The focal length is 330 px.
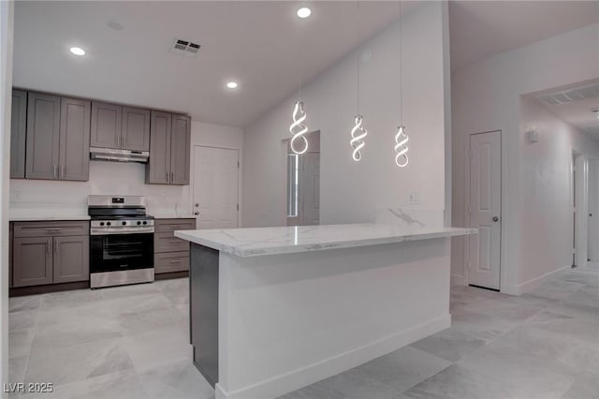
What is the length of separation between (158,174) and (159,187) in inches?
15.1

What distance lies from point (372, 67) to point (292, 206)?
11.6 feet

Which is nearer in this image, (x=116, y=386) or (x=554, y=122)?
(x=116, y=386)

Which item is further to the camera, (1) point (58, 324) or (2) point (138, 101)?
(2) point (138, 101)

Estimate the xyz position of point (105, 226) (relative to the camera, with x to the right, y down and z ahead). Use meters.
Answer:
(-2.45, 0.34, 4.13)

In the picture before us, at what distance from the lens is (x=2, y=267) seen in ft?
2.85

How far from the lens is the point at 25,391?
188 centimetres

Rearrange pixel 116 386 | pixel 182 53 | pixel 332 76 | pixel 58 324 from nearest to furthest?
1. pixel 116 386
2. pixel 58 324
3. pixel 182 53
4. pixel 332 76

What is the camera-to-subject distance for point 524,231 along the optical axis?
13.2 ft

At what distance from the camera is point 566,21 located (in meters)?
3.25

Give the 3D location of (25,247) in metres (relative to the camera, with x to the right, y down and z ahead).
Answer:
(-3.11, 0.55, 3.72)

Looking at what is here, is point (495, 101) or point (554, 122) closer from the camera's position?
point (495, 101)

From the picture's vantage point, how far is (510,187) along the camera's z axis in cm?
399

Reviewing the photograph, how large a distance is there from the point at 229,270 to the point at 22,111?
3825 millimetres

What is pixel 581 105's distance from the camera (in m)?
4.49

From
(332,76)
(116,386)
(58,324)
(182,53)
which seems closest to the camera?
(116,386)

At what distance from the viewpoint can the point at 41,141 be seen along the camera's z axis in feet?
13.0

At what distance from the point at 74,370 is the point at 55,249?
2329 millimetres

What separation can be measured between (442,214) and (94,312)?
344 centimetres

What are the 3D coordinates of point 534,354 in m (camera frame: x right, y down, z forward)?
(1.72, 1.13, 2.40)

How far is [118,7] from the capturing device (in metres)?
2.83

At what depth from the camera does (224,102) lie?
4.90m

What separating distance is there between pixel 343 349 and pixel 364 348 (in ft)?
0.64
